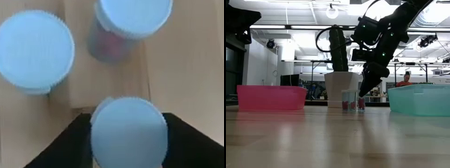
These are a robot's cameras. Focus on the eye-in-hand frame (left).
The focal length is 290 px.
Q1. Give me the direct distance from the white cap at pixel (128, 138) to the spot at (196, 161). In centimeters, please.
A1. Roughly 2.7 centimeters.

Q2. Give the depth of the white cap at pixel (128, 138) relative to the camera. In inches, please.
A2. Roughly 3.7 inches.

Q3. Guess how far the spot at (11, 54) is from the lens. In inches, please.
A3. Roughly 3.5 inches.

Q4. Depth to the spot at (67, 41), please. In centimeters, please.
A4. Roughly 9.3 centimeters.

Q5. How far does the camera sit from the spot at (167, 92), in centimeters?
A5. Roughly 16.2 centimeters.

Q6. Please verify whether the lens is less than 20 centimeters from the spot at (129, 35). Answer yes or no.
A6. Yes.

